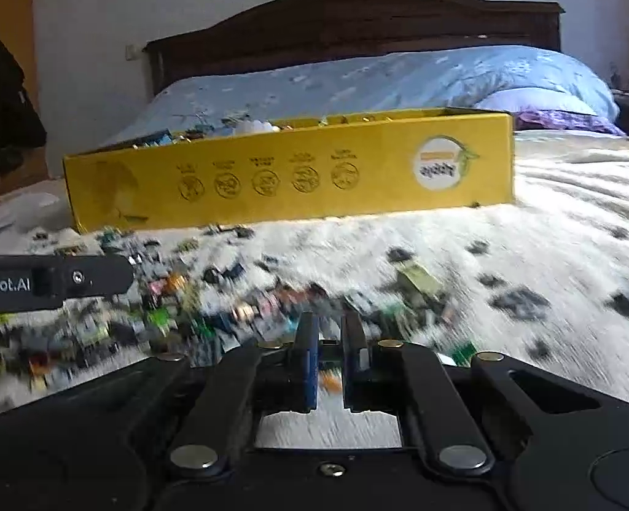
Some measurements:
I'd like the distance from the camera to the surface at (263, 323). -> 24.8 centimetres
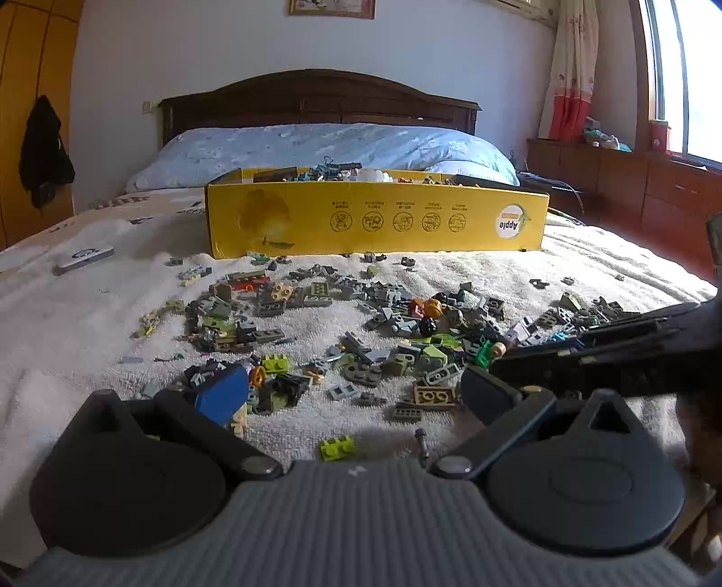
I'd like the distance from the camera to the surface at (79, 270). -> 34.1 centimetres
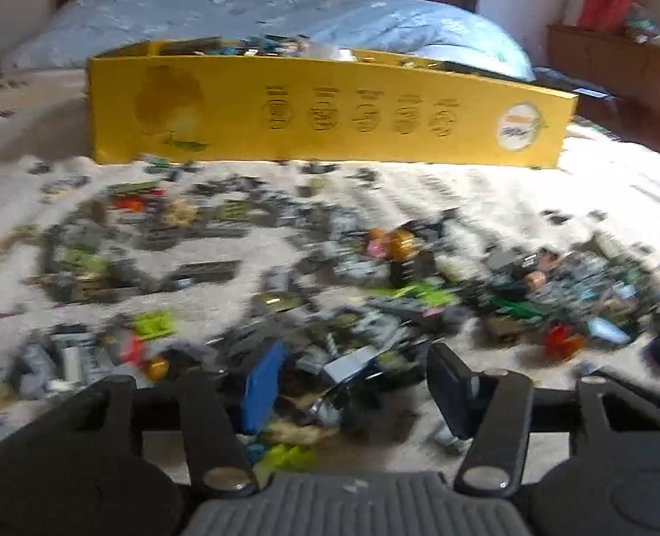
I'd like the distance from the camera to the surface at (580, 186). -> 41.6 centimetres
